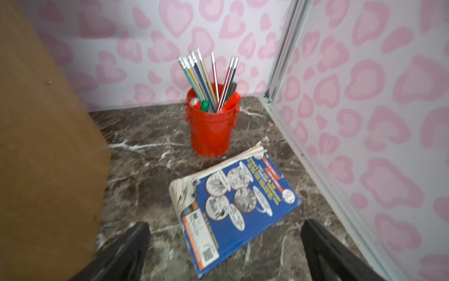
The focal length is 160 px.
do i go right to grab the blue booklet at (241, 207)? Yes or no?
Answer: Yes
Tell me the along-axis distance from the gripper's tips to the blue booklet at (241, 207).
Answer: 12.3 centimetres
